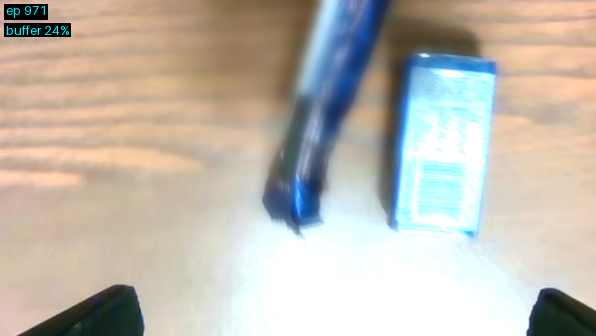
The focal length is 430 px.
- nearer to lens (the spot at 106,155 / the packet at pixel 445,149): the packet at pixel 445,149
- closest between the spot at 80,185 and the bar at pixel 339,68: the bar at pixel 339,68
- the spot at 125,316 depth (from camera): 9.4 cm
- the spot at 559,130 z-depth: 19.3 cm
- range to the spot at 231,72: 20.5 cm
